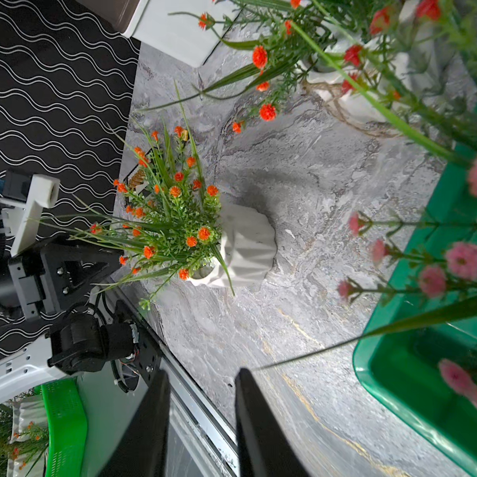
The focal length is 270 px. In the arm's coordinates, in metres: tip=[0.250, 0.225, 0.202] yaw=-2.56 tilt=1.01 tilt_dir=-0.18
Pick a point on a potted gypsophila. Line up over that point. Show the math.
Potted gypsophila: at (200, 241)
Where the gripper would land: (355, 337)
Offset right in the picture ≈ -0.087 m
Offset up in the picture ≈ 0.064 m
Picture right, in the arm's axes = (cos(yaw), sin(yaw)) = (cos(-2.56), sin(-2.56)) = (-0.836, -0.549)
Picture up, in the arm's axes = (-sin(yaw), cos(yaw)) = (0.549, -0.836)
Move = offset right × picture right + offset up × picture up = -0.087 × (-0.836, -0.549) + 0.064 × (0.549, -0.836) = (0.108, -0.006) m
Goal = tip + move = (0.250, 0.225) + (0.108, -0.006) = (0.358, 0.219) m
Distance to move = √(0.108² + (-0.006)²) = 0.108 m
Already lined up (within 0.02 m)? 0.108 ≥ 0.02, so no
